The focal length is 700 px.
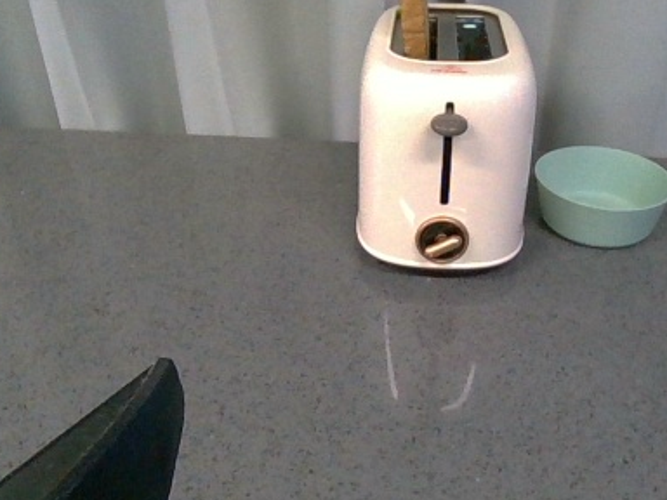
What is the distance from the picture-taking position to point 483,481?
0.381 m

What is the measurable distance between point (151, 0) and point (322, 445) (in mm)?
529

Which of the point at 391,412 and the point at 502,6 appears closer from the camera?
the point at 391,412

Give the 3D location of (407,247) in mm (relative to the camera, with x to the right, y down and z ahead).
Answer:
(56, -2, 524)

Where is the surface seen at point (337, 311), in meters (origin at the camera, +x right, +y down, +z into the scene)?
(0.004, 0.046, 0.516)

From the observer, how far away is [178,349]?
1.597 ft

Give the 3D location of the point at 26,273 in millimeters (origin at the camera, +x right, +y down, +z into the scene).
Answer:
(-244, 19, 575)

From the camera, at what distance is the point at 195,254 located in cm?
59.0

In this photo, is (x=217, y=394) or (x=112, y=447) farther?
(x=217, y=394)

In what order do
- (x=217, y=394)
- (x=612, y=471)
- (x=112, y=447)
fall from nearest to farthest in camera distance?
(x=112, y=447)
(x=612, y=471)
(x=217, y=394)

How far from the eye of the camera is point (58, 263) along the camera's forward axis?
58.5cm

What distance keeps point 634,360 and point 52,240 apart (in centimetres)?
48.0

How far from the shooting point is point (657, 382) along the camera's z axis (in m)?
0.440

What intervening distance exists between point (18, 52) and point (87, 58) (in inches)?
3.72

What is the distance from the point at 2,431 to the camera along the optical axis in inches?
16.92

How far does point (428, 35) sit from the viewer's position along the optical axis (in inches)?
22.20

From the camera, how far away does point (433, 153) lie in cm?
47.9

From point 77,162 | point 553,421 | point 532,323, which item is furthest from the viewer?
point 77,162

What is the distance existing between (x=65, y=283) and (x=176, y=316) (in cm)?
10.7

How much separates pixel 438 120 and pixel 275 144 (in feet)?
1.157

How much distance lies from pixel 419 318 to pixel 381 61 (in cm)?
18.8

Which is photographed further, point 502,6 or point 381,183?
point 502,6

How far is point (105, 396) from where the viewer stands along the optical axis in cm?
45.1
